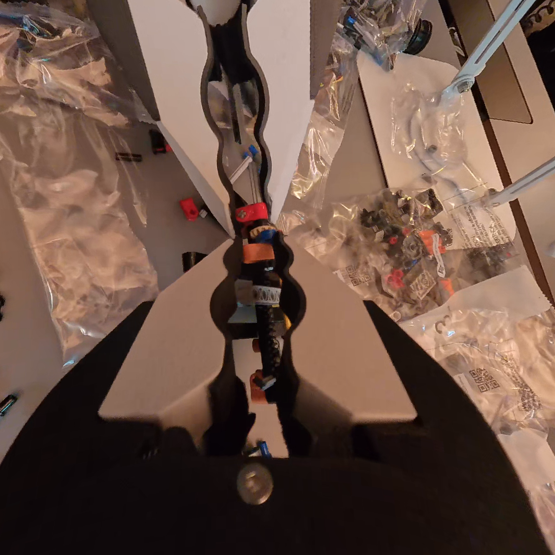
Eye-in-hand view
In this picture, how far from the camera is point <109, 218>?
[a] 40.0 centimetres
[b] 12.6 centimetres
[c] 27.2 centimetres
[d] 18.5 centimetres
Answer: [d] 18.5 centimetres
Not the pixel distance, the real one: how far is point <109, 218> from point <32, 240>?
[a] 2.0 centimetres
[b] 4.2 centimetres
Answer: [b] 4.2 centimetres
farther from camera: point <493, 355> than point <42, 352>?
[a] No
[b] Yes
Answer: [b] Yes
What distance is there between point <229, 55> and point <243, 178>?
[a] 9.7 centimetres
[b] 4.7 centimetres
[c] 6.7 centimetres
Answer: [a] 9.7 centimetres
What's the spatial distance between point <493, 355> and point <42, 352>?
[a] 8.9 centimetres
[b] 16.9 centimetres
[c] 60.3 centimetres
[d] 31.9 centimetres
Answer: [d] 31.9 centimetres
